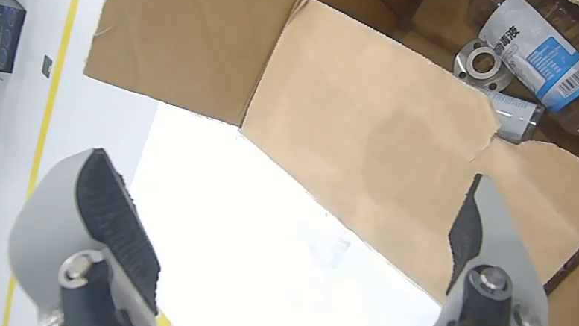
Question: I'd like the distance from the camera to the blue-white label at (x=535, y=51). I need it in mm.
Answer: Along the camera's viewing axis, the blue-white label at (x=535, y=51) is 273 mm out.

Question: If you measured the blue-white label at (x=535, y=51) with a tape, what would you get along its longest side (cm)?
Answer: Taking its longest dimension, the blue-white label at (x=535, y=51) measures about 9.2 cm.

